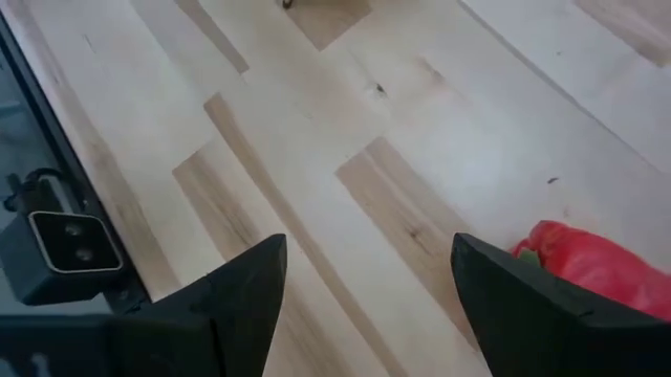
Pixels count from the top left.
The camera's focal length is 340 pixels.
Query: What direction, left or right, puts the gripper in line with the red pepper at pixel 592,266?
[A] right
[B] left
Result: A
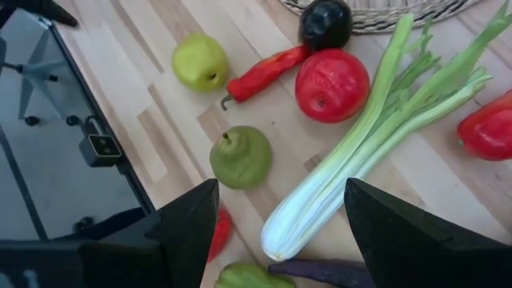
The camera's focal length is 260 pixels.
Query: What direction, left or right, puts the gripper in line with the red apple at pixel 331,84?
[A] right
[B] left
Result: A
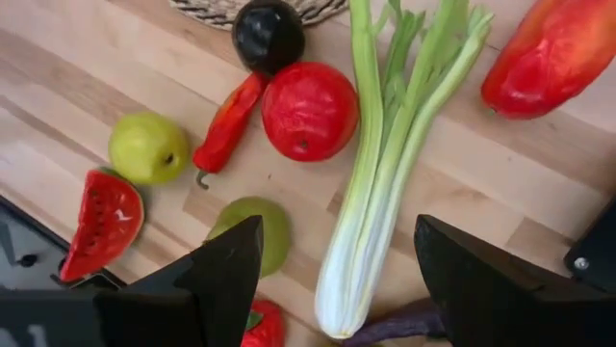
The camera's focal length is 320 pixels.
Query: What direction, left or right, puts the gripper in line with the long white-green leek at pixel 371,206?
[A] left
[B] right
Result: B
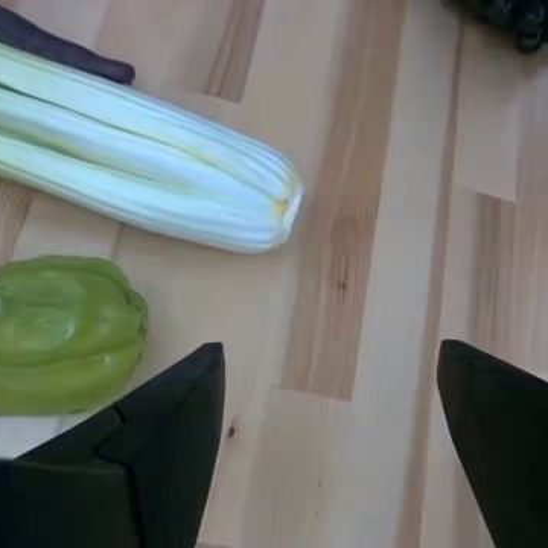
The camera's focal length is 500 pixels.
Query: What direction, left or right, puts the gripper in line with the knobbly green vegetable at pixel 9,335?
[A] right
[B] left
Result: B
